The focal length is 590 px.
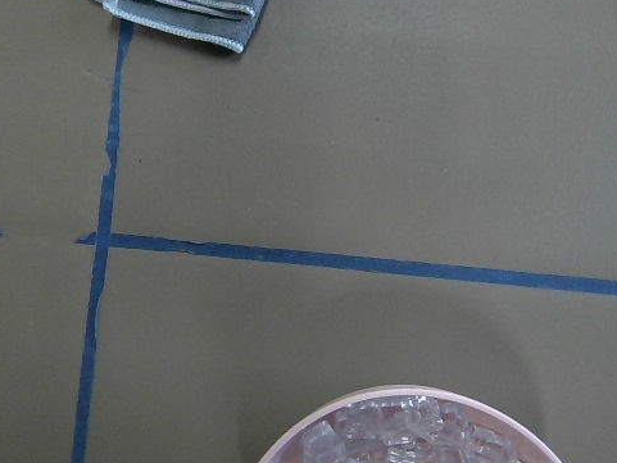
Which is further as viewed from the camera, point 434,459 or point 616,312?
point 616,312

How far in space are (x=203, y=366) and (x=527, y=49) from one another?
0.316 metres

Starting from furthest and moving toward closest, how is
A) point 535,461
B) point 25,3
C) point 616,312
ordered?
point 25,3, point 616,312, point 535,461

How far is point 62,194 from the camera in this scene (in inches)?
16.84

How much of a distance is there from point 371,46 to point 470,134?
0.092m

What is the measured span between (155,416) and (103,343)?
0.208 ft

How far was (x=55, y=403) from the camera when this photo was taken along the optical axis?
42.9cm

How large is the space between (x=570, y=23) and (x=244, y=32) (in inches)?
8.91

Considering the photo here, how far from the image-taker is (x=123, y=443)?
16.74 inches

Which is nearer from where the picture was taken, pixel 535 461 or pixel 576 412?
pixel 535 461

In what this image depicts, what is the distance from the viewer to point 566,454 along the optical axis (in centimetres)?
40.4

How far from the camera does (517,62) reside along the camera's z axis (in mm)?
405

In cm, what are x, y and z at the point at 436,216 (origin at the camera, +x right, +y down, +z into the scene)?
(8.9, -1.1, 40.9)

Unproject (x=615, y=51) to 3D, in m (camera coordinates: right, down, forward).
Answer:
(0.211, -0.124, 0.400)

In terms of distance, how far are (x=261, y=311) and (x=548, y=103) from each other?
0.807ft

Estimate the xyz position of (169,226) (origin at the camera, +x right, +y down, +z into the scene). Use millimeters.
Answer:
(-98, -4, 422)

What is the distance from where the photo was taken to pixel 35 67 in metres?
0.429

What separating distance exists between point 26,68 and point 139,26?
0.088 metres

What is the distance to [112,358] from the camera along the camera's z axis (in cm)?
42.6

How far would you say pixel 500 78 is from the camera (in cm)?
40.6

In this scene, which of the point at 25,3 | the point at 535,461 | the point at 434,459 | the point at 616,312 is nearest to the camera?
the point at 535,461

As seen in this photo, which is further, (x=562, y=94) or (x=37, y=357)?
(x=37, y=357)

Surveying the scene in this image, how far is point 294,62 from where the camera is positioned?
416mm
